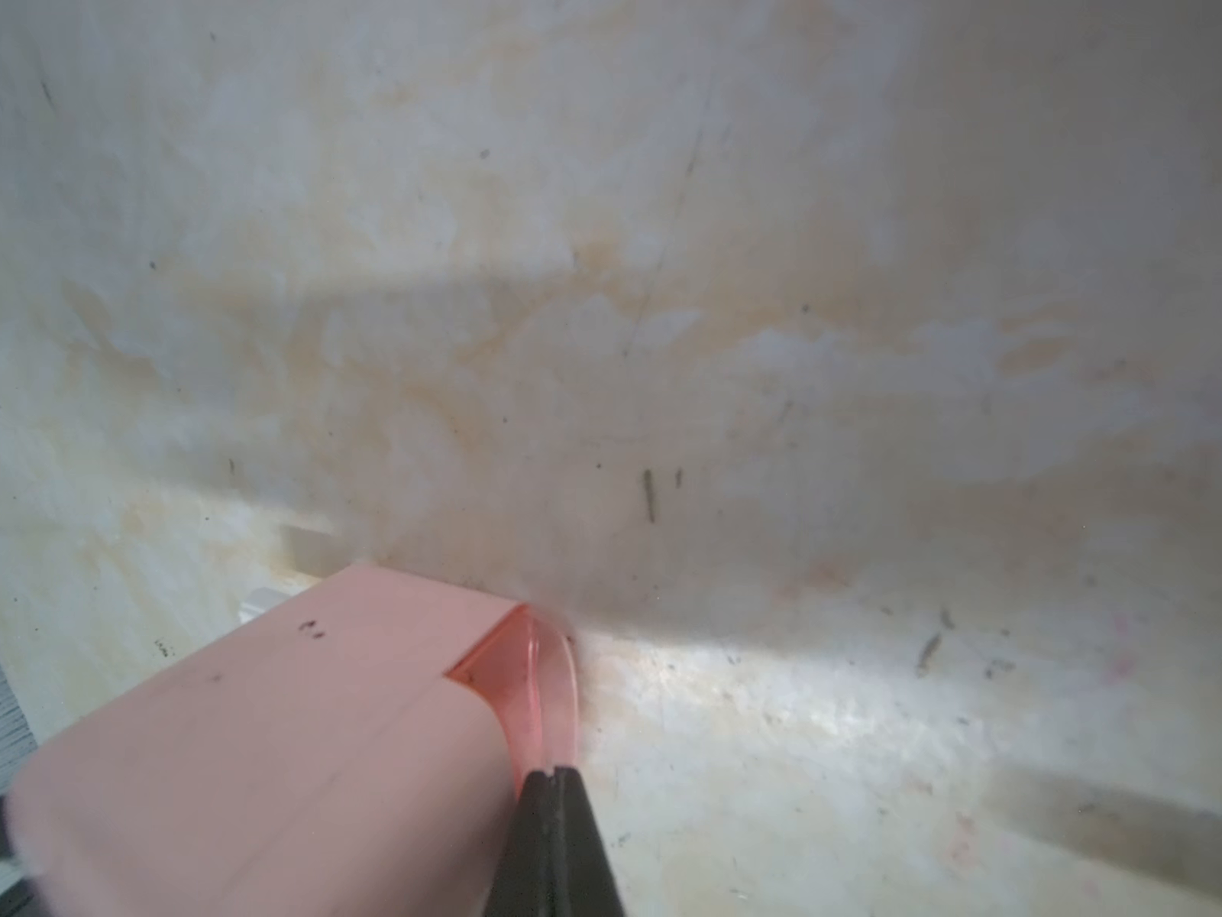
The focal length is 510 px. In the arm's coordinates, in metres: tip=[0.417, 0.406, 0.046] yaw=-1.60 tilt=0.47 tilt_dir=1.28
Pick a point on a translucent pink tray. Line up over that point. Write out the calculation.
Translucent pink tray: at (528, 691)
Spot straight below the gripper: (607, 684)
Error right in the image ≈ -0.017 m
Error up in the image ≈ -0.004 m
Image right, in the arm's axes = (cos(yaw), sin(yaw)) = (cos(-1.60), sin(-1.60)) = (-0.029, -1.000)
Image up, in the arm's axes = (-sin(yaw), cos(yaw)) = (1.000, -0.029)
Move = error right * image right + error up * image up = -0.017 * (-0.029, -1.000) + (-0.004) * (1.000, -0.029) = (-0.004, 0.017) m
Target = tip + move = (0.417, 0.406) + (-0.004, 0.017) = (0.413, 0.423) m
Length of the move = sqrt((-0.004)^2 + 0.017^2) = 0.017 m
Lined up before the move (within 0.02 m)? 0.017 < 0.02, so yes
